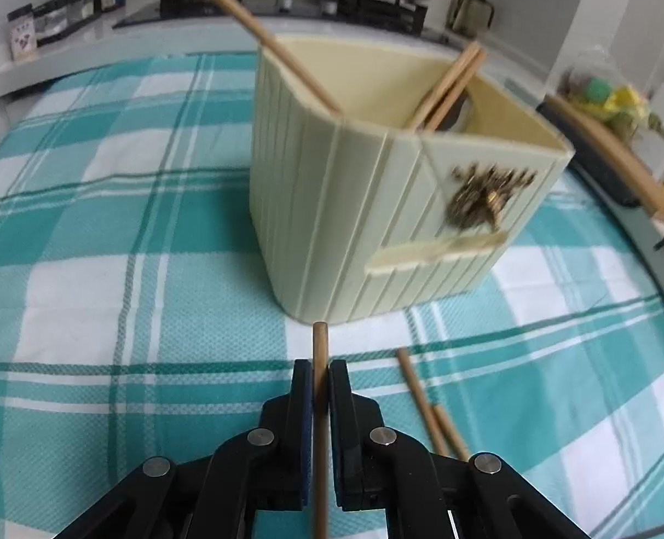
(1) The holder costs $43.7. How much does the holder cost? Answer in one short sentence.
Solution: The holder costs $43.7.
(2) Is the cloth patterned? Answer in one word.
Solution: Yes
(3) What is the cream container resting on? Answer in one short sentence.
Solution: The cream container is on the teal and white checked cloth.
(4) For this image, determine the depth of the cream utensil holder at [375, 207]. Report lengths in meters. A rough figure will do. Just the number.
Solution: 0.12
(5) Looking at this photo, would you say the teal checked cloth at [74, 278] is nearer to the camera than the wooden chopstick at [320, 469]?
Solution: no
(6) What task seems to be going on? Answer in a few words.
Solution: Putting sticks into a container
(7) Which is closest to the camera between the spot at pixel [211, 381] and the spot at pixel [517, 25]?
Solution: spot at pixel [211, 381]
